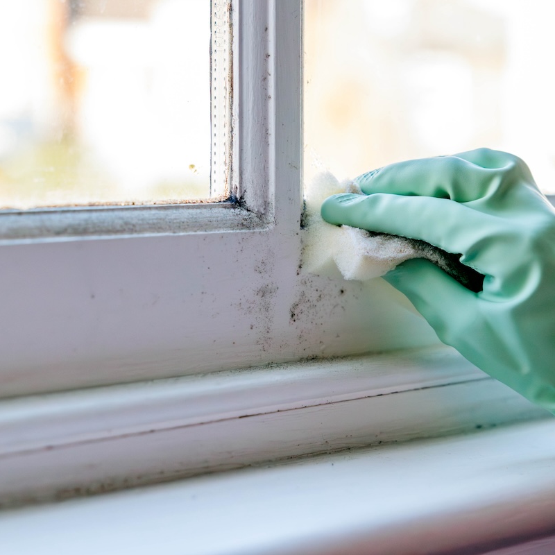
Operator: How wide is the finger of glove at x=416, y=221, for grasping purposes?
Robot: Around 0.7 inches across.
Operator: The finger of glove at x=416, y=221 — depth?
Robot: About 14.7 inches.
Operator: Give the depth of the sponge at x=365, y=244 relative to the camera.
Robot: It's roughly 15.0 inches from the lens.
